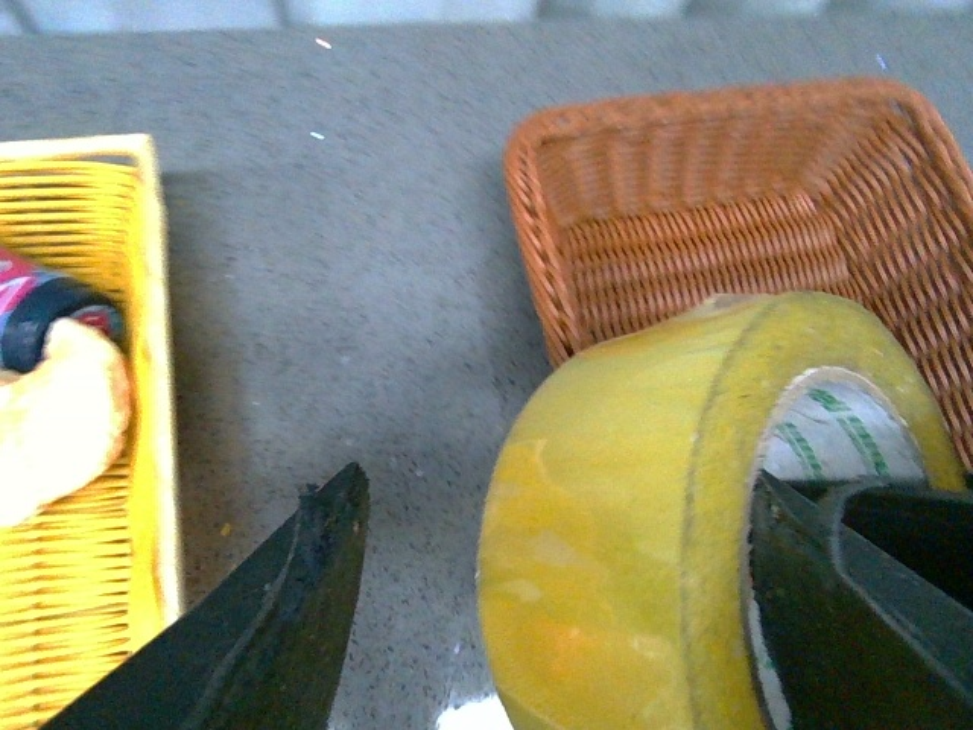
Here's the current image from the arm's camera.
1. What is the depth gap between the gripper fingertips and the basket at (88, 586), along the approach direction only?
Something like 9.7 centimetres.
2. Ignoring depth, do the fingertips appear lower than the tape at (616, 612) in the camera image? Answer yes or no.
No.
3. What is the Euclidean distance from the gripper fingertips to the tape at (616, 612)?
My estimate: 2.4 centimetres.
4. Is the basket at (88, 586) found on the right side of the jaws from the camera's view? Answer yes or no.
No.
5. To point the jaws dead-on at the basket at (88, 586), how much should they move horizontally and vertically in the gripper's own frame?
Move the gripper 17.9 centimetres to the left and 13.9 centimetres down.
